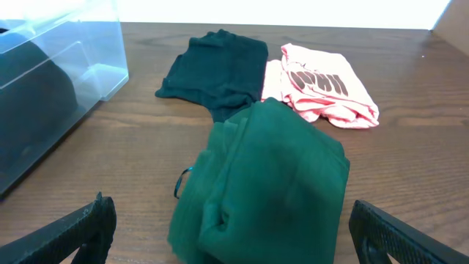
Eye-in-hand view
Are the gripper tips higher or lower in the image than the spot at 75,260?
higher
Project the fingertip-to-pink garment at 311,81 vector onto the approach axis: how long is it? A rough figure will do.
251 millimeters
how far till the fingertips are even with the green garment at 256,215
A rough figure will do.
57 millimeters
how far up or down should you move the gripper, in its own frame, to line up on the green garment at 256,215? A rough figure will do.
down by 54 millimeters
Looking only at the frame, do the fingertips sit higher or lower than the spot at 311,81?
lower
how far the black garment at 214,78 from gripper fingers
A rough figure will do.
296 millimeters
